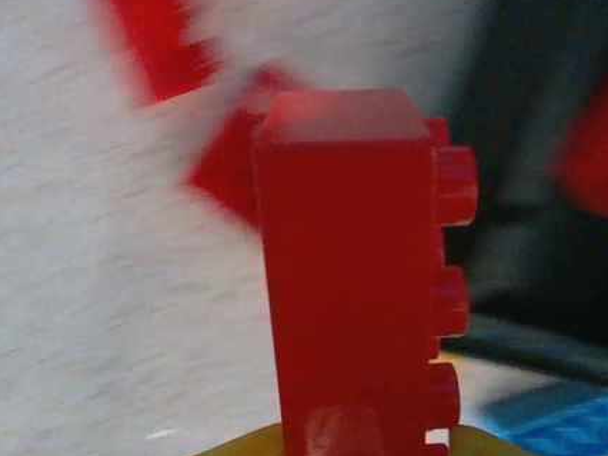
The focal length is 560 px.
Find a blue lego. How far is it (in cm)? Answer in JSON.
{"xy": [565, 423], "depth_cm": 24.2}
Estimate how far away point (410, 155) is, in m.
0.06
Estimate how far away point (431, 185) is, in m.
0.06
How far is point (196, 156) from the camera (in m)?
0.19
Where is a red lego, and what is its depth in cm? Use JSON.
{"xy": [358, 187], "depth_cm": 6.3}
